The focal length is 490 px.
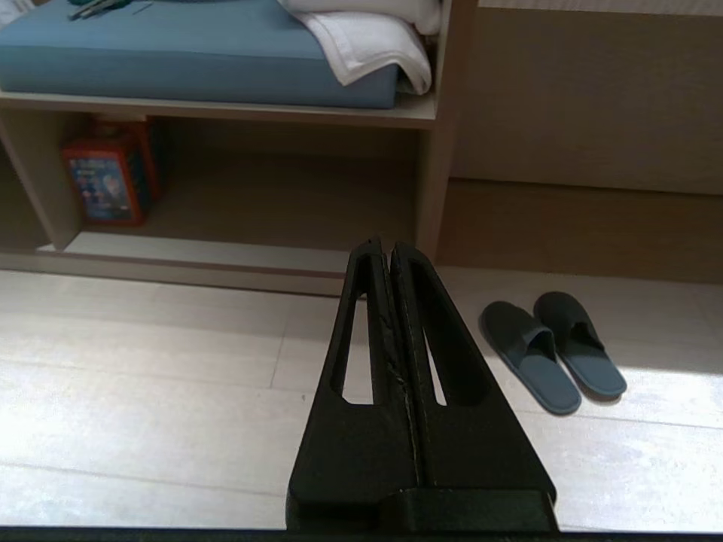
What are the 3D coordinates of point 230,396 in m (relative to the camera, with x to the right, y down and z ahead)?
(-0.240, 0.230, 0.887)

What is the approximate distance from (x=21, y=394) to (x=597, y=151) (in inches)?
57.61

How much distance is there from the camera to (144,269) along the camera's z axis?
107.5cm

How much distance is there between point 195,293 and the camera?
1.074m

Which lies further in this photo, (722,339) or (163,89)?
(722,339)

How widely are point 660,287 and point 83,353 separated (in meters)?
1.252

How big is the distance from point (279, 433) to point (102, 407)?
32.8cm

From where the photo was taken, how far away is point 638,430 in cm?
85.9

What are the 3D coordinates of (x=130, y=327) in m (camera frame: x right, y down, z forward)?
(-0.479, 0.116, 0.998)

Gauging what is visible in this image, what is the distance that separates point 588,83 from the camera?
1.229m

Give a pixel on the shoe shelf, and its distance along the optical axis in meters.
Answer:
(287,256), 1.068 meters

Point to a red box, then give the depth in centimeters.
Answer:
(106, 181), 105.7 centimeters

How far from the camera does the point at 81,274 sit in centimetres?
110.0

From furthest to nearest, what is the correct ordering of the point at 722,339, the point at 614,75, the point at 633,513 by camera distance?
1. the point at 614,75
2. the point at 722,339
3. the point at 633,513

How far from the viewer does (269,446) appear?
2.678ft

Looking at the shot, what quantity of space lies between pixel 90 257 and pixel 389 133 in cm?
80.1

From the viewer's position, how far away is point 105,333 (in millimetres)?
981

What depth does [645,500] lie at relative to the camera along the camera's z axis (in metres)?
0.771

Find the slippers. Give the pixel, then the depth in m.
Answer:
[550,351], 0.946 m

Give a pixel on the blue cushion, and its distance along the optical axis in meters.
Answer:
(190, 53), 0.787 meters

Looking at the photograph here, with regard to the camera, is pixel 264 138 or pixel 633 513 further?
pixel 264 138
